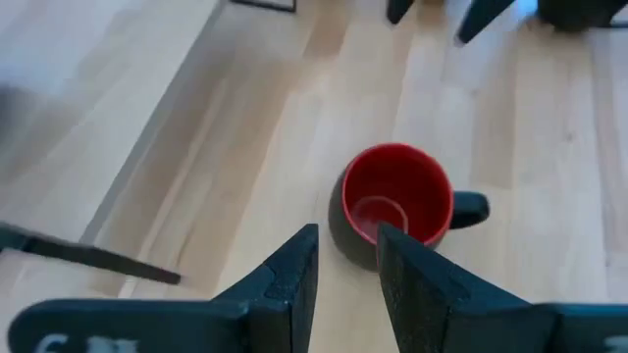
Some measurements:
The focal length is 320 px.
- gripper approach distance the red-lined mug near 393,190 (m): 0.183
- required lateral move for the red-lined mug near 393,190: right
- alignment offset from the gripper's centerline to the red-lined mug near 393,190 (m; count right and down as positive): (0.062, 0.057)
